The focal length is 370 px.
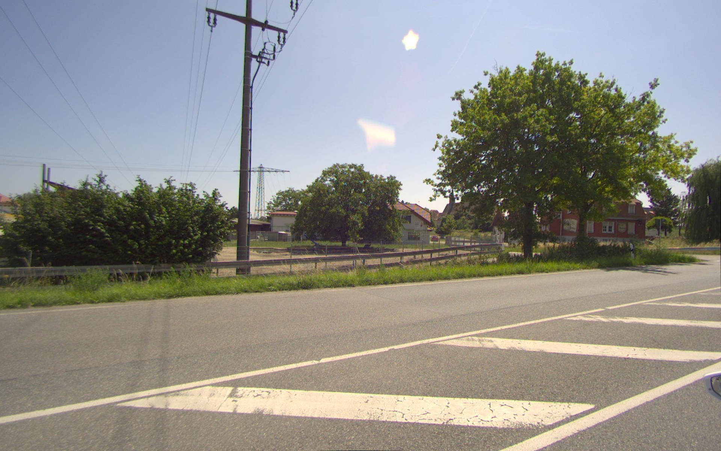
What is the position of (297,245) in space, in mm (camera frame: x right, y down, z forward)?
(-9199, 2349, 52168)

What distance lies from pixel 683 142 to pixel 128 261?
32.2 m

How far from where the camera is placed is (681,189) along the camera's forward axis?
65489 millimetres

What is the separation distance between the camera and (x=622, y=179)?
952 inches

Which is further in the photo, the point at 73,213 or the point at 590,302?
the point at 73,213

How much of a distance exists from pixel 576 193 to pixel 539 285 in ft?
45.2

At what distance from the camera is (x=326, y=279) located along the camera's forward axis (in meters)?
9.87

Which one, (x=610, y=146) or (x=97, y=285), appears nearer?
(x=97, y=285)

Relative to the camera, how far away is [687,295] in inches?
357

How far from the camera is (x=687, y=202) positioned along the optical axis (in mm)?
61692

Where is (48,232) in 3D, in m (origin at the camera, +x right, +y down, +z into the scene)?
(-11.85, 0.14, 13.93)

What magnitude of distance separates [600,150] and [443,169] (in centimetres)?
921

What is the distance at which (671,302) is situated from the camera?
8159 mm

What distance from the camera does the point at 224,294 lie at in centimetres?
804

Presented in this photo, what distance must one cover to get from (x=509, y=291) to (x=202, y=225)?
44.8ft

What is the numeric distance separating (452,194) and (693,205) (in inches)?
2452

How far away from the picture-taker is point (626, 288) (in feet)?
33.5

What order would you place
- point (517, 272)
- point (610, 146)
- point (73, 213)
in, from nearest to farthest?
point (517, 272), point (73, 213), point (610, 146)

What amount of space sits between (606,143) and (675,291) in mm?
15623

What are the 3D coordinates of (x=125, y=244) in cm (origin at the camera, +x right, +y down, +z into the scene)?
(-942, 63, 1468)

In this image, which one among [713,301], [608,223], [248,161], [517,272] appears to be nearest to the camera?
[713,301]

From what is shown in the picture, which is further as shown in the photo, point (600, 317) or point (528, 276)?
point (528, 276)

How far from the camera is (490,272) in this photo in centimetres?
1312
